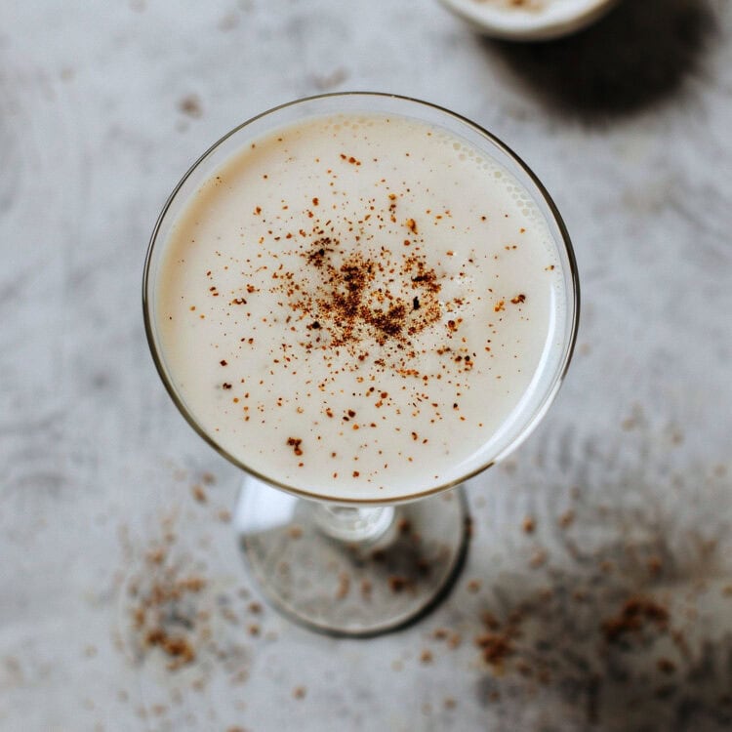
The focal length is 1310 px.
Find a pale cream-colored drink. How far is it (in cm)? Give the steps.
Pixel: (359, 307)
Edge pixels: (154, 305), (564, 310)
Apparent span = sqrt((564 - 154)^2 + (310 - 305)^2) = 410 px
Real span: about 9.1 cm
Depth = focal length * real span / apparent span = 1310 * 9.1 / 410 = 29.1 cm
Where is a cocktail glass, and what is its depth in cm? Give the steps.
Pixel: (365, 533)
Edge pixels: (353, 634), (381, 96)
Apparent span = sqrt((381 - 353)^2 + (634 - 96)^2) = 539 px
Real span: about 14.6 cm
Depth = focal length * real span / apparent span = 1310 * 14.6 / 539 = 35.5 cm
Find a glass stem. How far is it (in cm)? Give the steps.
Pixel: (352, 521)
Edge pixels: (312, 517), (391, 523)
Apparent span = sqrt((391 - 312)^2 + (523 - 517)^2) = 79 px
Real span: about 2.2 cm
Depth = focal length * real span / apparent span = 1310 * 2.2 / 79 = 36.5 cm
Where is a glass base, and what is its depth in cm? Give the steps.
Pixel: (351, 560)
Edge pixels: (242, 549), (461, 566)
Apparent span = sqrt((461 - 242)^2 + (566 - 549)^2) = 220 px
Real span: about 6.0 cm
Depth = focal length * real span / apparent span = 1310 * 6.0 / 220 = 35.7 cm
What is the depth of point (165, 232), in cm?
29.3
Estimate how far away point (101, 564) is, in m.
0.35
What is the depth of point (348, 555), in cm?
36.1
